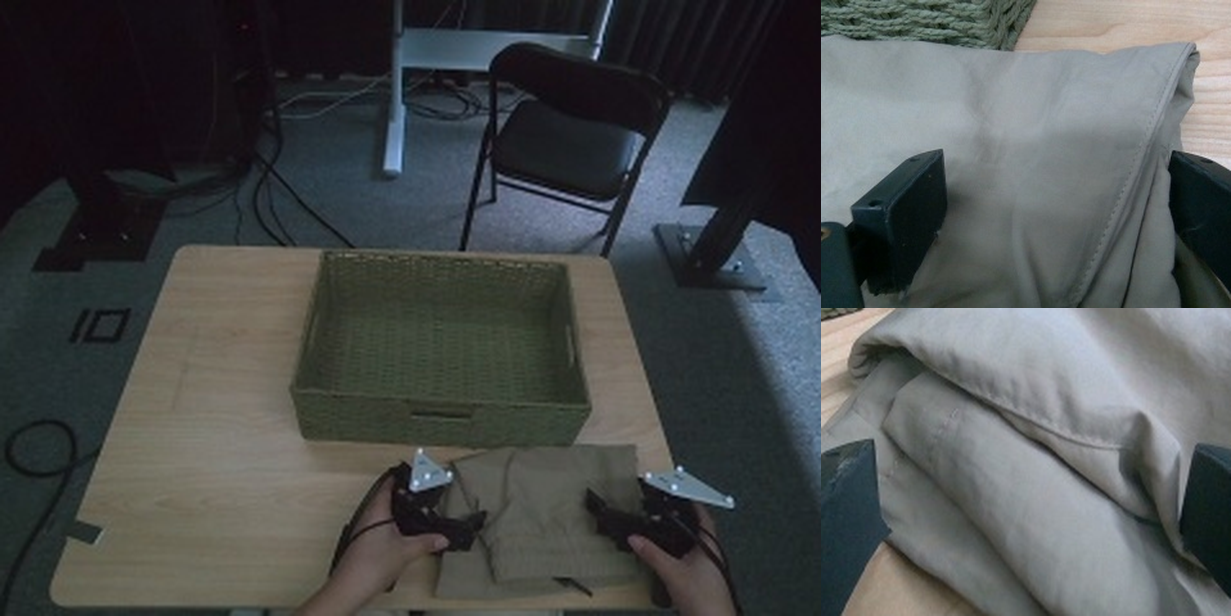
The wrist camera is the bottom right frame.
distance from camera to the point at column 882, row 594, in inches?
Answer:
3.7
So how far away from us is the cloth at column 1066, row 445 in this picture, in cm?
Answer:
9.5
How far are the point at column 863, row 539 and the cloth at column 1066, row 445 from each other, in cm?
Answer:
4.8
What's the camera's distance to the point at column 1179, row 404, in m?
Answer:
0.107
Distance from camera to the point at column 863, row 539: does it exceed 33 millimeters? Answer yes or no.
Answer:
yes
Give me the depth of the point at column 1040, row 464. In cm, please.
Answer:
9.3
